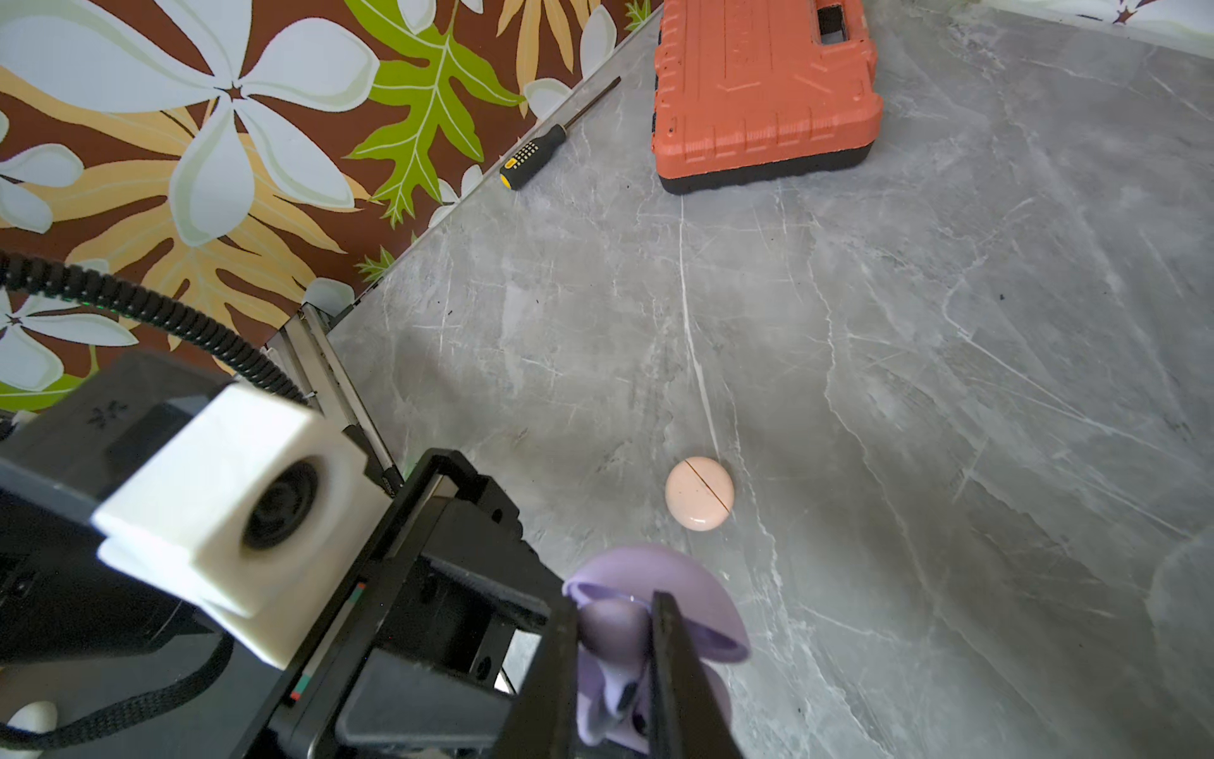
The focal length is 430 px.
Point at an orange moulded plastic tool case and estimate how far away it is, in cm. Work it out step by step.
Position in the image: (769, 106)
Edge pixels: (655, 96), (879, 96)
Span in the image = 879 - 655 = 224 px
Physical span: about 19.1 cm
Distance from the camera = focal length * physical span / span in the image = 430 * 19.1 / 224 = 36.7 cm
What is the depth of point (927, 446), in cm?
29.5
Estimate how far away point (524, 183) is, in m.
0.507
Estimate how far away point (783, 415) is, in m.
0.330
